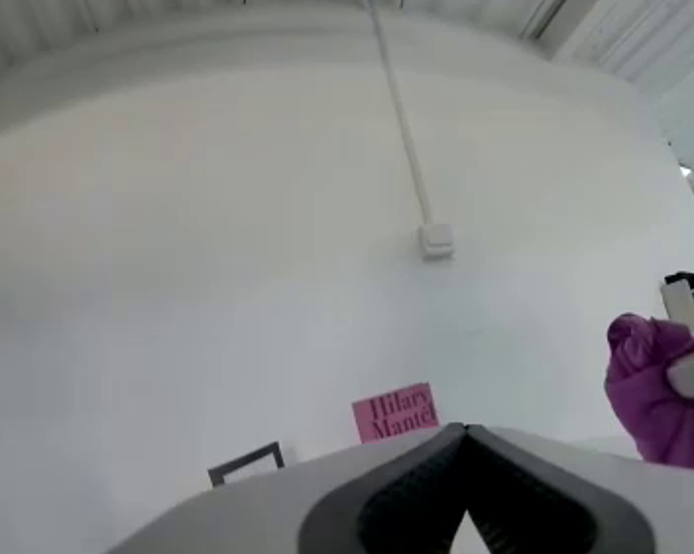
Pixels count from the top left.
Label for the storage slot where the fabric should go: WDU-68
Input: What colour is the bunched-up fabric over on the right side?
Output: Purple
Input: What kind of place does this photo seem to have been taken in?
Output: It is indoors, facing a plain white wall beneath a ridged ceiling.
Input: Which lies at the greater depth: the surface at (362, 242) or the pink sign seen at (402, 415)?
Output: The surface at (362, 242) is the farther one.
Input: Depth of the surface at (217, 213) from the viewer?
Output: The camera is 809 millimeters from the surface at (217, 213).
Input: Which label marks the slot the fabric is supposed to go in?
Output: WDU-68
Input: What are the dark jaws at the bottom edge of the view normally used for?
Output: Gripping and picking up objects
